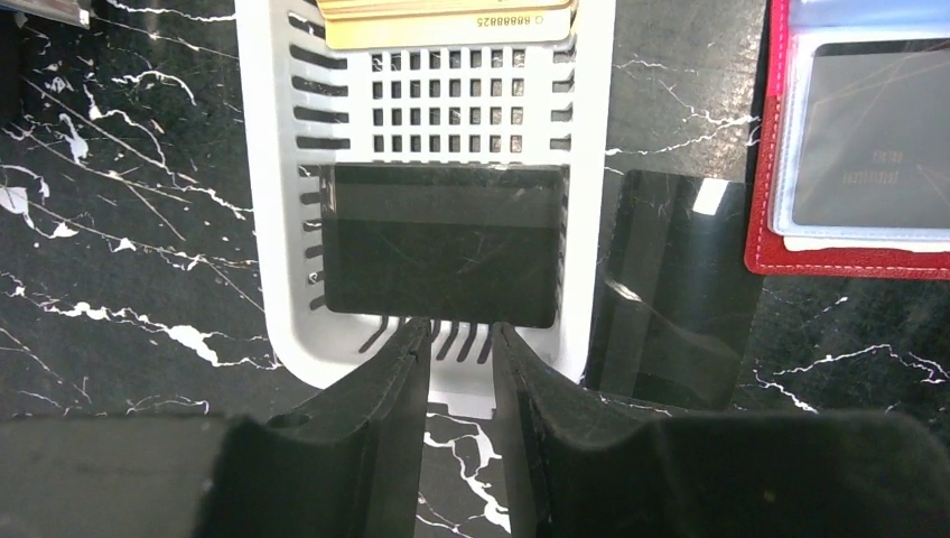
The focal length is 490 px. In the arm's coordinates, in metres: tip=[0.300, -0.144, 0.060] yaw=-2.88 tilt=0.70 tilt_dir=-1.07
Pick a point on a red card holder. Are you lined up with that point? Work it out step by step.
Red card holder: at (770, 258)
Going straight down, the gripper lands at: (475, 305)
Offset right in the image ≈ 0.101 m
Offset up in the image ≈ 0.021 m
Image right, in the arm's axes = (cos(yaw), sin(yaw)) = (cos(-2.88), sin(-2.88)) = (-0.966, -0.259)
Image up, in the arm's axes = (-sin(yaw), cos(yaw)) = (0.259, -0.966)
Move = offset right × image right + offset up × image up = 0.101 × (-0.966, -0.259) + 0.021 × (0.259, -0.966) = (-0.092, -0.046) m
New position = tip + move = (0.300, -0.144) + (-0.092, -0.046) = (0.208, -0.190) m
Length of the move = √((-0.092)² + (-0.046)²) = 0.103 m
Lined up (within 0.02 m)? 0.103 ≥ 0.02, so no
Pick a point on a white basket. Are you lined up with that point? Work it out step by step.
White basket: at (315, 123)
Going straight down, the gripper lands at: (475, 305)
Offset right in the image ≈ -0.057 m
Offset up in the image ≈ 0.065 m
Image right, in the arm's axes = (cos(yaw), sin(yaw)) = (cos(-2.88), sin(-2.88)) = (-0.966, -0.259)
Image up, in the arm's axes = (-sin(yaw), cos(yaw)) = (0.259, -0.966)
Move = offset right × image right + offset up × image up = -0.057 × (-0.966, -0.259) + 0.065 × (0.259, -0.966) = (0.072, -0.048) m
New position = tip + move = (0.300, -0.144) + (0.072, -0.048) = (0.372, -0.192) m
Length of the move = √(0.072² + (-0.048)²) = 0.087 m
Lined up (within 0.02 m)? 0.087 ≥ 0.02, so no
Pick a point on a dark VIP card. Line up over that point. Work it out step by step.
Dark VIP card: at (872, 184)
Going straight down, the gripper lands at: (475, 305)
Offset right in the image ≈ 0.123 m
Offset up in the image ≈ 0.046 m
Image right, in the arm's axes = (cos(yaw), sin(yaw)) = (cos(-2.88), sin(-2.88)) = (-0.966, -0.259)
Image up, in the arm's axes = (-sin(yaw), cos(yaw)) = (0.259, -0.966)
Move = offset right × image right + offset up × image up = 0.123 × (-0.966, -0.259) + 0.046 × (0.259, -0.966) = (-0.107, -0.076) m
New position = tip + move = (0.300, -0.144) + (-0.107, -0.076) = (0.193, -0.220) m
Length of the move = √((-0.107)² + (-0.076)²) = 0.131 m
Lined up before moving (within 0.02 m)? 0.131 ≥ 0.02, so no
